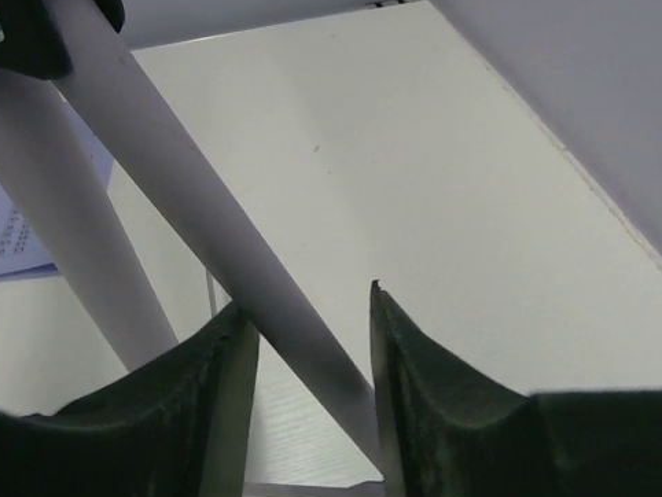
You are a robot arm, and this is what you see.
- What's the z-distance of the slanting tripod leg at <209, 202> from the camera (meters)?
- 0.121 meters.
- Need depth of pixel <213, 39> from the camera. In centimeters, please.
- 60.3 centimeters.
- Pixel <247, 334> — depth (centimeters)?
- 12.9 centimeters.
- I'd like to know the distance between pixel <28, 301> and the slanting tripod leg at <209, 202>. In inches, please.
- 12.9 inches.
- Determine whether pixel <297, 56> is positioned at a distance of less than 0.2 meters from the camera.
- No.
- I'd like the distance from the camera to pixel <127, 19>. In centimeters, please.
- 62.0 centimeters.
